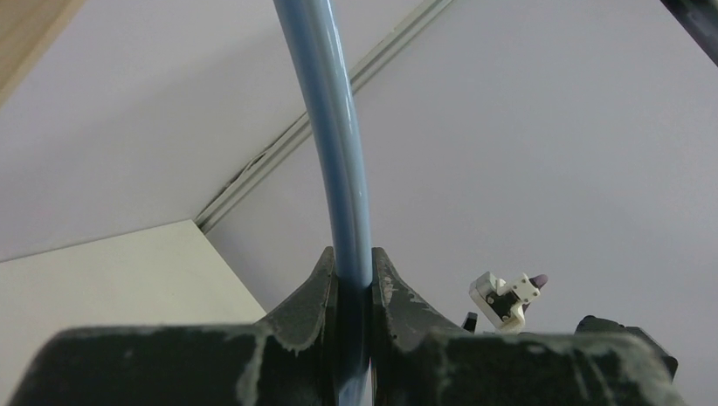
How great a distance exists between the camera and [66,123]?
1.155 ft

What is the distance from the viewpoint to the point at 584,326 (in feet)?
1.024

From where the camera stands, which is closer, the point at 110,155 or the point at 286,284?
the point at 110,155

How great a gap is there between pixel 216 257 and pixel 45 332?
35.4cm

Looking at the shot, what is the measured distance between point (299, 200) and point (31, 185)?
1.531 feet

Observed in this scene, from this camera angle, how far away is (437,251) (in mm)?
761

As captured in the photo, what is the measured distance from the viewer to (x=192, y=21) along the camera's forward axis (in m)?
0.358

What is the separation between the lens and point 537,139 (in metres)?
0.706

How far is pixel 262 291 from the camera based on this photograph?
2.745 feet

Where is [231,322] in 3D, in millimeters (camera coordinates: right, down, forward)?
(-233, 218, 686)

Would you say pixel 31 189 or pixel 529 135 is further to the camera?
pixel 529 135

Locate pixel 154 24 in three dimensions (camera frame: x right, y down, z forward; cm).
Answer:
(-17.9, -15.6, 32.9)

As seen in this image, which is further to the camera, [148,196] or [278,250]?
[278,250]

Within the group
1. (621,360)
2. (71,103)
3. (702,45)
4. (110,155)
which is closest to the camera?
(621,360)

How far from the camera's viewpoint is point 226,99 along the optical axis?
52.1 centimetres

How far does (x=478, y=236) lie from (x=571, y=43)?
1.289 feet

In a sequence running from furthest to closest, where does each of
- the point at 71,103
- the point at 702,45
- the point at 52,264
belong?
the point at 702,45, the point at 52,264, the point at 71,103

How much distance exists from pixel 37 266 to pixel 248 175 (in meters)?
0.388

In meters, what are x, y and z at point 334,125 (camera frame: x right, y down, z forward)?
(-0.006, -0.017, 0.084)

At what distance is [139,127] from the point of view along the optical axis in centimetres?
43.2

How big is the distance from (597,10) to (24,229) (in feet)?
3.037

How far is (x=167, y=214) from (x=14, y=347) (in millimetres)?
319

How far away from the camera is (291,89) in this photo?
2.086 feet
